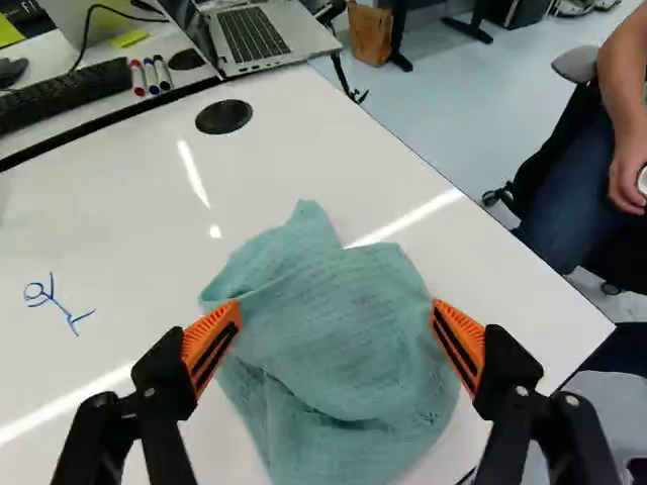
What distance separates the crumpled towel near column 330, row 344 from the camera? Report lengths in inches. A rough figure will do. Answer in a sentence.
The depth of the crumpled towel near column 330, row 344 is 7 in.
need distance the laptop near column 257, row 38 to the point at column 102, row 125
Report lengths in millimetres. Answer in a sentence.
The direct distance between the laptop near column 257, row 38 and the point at column 102, row 125 works out to 324 mm.
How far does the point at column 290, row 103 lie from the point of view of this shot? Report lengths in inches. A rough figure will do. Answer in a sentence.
The point at column 290, row 103 sits 15 in from the camera.
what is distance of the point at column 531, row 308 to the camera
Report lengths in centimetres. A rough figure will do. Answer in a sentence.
The point at column 531, row 308 is at a depth of 22 cm.
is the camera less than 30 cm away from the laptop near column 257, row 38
no
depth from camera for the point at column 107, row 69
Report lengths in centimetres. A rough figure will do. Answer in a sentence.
The point at column 107, row 69 is at a depth of 42 cm.
